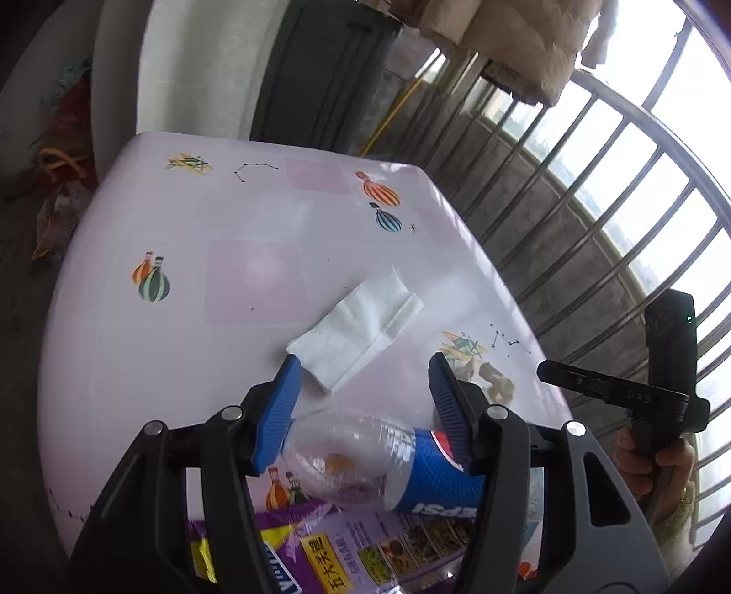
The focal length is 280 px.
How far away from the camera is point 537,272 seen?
0.910 meters

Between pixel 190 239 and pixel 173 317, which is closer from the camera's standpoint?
pixel 173 317

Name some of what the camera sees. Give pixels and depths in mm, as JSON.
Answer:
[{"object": "railing", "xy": [564, 199], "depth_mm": 759}, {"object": "blue label", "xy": [438, 477], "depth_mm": 126}]

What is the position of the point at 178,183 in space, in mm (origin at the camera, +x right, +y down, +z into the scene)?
(-224, -130, 261)

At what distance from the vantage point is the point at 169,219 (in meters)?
0.229

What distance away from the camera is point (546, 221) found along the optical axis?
850 mm

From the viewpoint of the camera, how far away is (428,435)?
149 mm

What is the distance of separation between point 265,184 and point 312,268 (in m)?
0.148

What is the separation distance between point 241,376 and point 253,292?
0.076m

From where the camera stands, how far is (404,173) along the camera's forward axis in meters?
0.501

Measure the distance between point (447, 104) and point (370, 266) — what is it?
1422 millimetres

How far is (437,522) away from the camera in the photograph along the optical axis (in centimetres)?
14.7

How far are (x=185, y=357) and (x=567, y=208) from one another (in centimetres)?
108.4

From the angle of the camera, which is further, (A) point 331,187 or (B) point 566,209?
(B) point 566,209

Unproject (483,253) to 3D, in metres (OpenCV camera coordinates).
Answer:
(0.191, -0.064, 0.430)

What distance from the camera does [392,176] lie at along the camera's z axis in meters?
0.473

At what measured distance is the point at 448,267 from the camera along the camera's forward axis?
0.364 m
